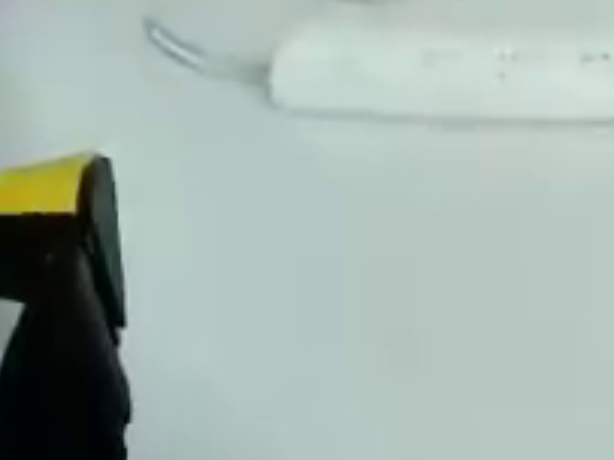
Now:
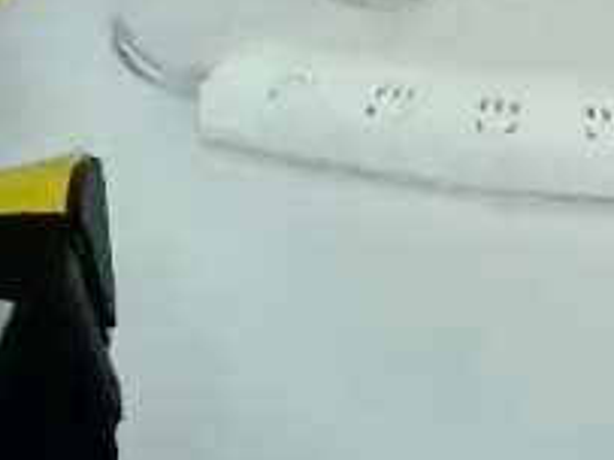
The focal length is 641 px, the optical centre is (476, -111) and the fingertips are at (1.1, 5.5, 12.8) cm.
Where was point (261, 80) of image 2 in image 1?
[320, 60]
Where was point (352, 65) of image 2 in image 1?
[389, 44]
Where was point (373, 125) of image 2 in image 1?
[418, 84]
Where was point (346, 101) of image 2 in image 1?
[386, 73]
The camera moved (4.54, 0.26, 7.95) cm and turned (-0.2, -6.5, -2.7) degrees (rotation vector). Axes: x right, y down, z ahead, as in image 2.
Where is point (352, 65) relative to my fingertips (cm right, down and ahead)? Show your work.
Same point in image 1: (389, 44)
Lens distortion: small
Without the rotation = (389, 44) rotated by (0.2, 6.5, 2.7) degrees = (455, 38)
Disparity in x = 455 - 352 = 103 px
Pixels from centre = 455 - 476 = -21 px
Depth = (focal length × move right - pixels from centre × move ahead) / disparity = (641 × 4.54 - (-21) × 7.95) / 103 = (2910.14 - (-166.95)) / 103 = 3077.09 / 103 = 29.9 cm
Right of the camera ≈ -6.0 cm
Down from the camera ≈ 8.5 cm
From the fingertips = (right, down, depth) - fingertips = (-6.0, 8.5, 29.9) - (1.1, 5.5, 12.8) = (-7.1, 3.0, 17.1) cm
Would the fingertips close on that exact spot? no
